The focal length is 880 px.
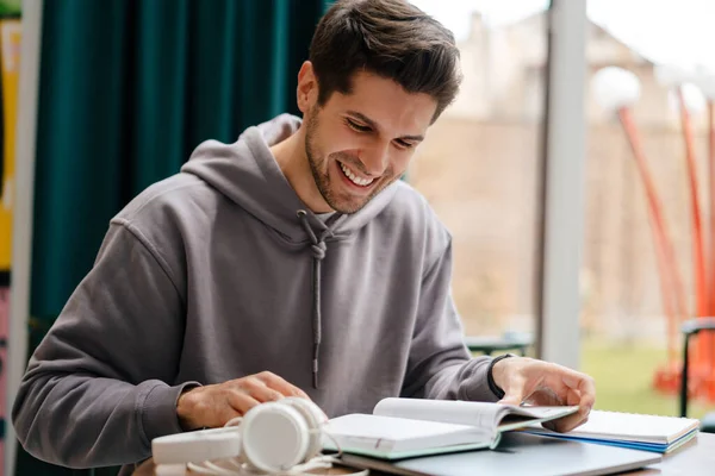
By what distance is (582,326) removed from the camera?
2941 millimetres

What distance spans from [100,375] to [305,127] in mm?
535

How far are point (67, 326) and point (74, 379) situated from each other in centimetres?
8

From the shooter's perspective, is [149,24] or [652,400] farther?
[652,400]

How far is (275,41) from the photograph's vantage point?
7.24 ft

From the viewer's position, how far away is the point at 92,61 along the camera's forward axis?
2.13 meters

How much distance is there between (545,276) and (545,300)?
8cm

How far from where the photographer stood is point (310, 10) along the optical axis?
226 cm

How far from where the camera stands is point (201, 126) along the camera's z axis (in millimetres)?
2195

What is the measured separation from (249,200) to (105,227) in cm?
87

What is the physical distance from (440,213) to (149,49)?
5.66 ft

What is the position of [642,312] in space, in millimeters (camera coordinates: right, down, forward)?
(1409, 368, 4359)

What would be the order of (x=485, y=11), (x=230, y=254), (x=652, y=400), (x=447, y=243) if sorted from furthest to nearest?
(x=652, y=400) → (x=485, y=11) → (x=447, y=243) → (x=230, y=254)

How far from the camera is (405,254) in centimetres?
157

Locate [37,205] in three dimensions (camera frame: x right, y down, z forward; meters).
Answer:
(-0.76, -0.08, 2.11)

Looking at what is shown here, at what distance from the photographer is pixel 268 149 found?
1450 millimetres

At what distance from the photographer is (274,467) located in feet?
2.72

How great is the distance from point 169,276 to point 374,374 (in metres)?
0.41

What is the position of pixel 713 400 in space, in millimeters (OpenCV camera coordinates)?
(1455, 665, 3611)

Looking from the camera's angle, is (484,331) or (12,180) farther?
(484,331)

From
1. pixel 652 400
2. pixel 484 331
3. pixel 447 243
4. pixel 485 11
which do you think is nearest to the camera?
pixel 447 243

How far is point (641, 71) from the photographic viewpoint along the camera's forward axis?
12.1 feet

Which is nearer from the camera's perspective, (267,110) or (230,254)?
(230,254)
